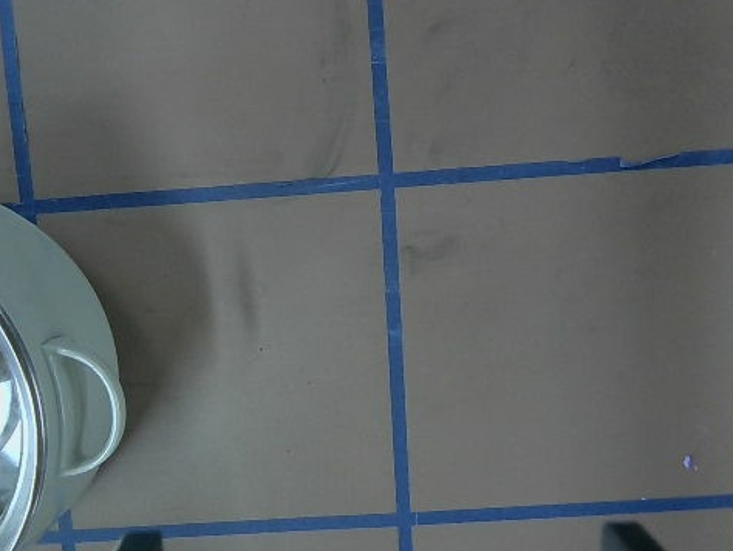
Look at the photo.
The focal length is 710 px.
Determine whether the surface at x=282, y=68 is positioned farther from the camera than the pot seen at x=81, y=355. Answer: Yes
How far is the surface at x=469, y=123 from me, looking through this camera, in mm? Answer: 471 millimeters
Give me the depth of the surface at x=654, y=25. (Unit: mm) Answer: 464 millimeters
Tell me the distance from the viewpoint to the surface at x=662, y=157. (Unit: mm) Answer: 476 millimeters
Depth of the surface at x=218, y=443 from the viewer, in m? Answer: 0.499 meters
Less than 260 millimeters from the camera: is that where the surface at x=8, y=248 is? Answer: No
